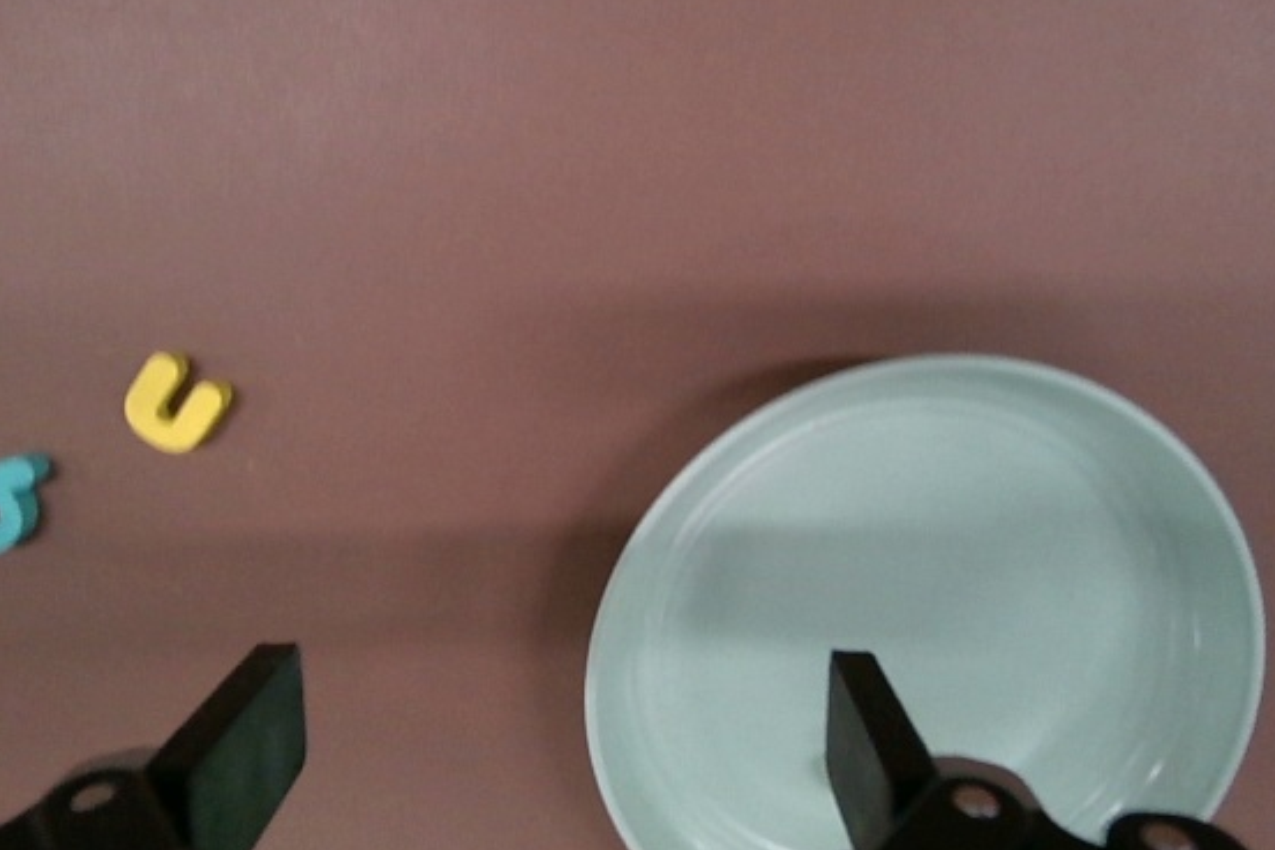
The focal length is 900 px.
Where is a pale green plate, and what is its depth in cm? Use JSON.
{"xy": [973, 550], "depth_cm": 27.1}
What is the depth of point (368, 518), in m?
0.268
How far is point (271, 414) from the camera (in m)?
0.262
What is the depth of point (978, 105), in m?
0.253
